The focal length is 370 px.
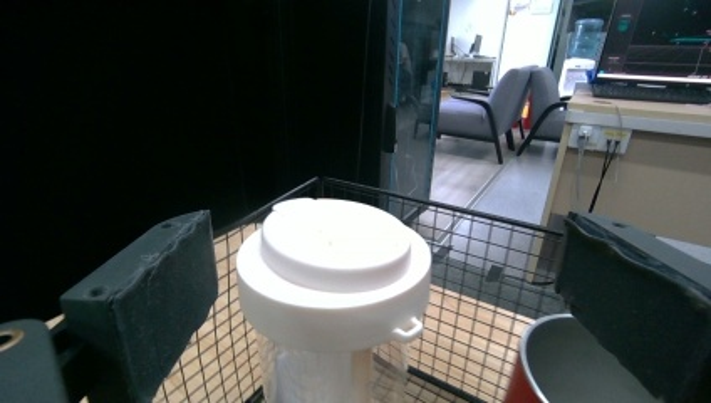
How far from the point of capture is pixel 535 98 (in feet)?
10.474

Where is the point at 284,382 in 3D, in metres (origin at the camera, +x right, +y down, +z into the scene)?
(-0.029, 0.073, 0.147)

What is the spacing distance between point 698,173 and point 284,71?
1403 millimetres

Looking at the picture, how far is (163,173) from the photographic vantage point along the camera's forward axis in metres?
1.148

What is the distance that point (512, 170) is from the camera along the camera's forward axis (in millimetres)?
2867

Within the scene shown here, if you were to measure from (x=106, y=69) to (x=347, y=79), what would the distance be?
713mm

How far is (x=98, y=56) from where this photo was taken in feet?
3.004

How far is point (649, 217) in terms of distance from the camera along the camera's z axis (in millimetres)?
1238

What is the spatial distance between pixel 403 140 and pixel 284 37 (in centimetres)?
65.1

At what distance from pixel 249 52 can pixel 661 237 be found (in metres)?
1.563

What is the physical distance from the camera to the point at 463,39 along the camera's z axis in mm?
4344

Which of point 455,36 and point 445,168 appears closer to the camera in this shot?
point 445,168

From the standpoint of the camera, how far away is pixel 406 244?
148mm

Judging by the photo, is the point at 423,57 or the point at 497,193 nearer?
the point at 423,57

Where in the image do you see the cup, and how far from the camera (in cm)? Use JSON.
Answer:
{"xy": [336, 269], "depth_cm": 13.1}

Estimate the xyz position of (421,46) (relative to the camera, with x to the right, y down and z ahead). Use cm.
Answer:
(28.5, -65.9, 154.6)

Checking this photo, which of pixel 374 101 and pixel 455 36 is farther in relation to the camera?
pixel 455 36

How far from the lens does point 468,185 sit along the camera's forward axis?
2.545 meters
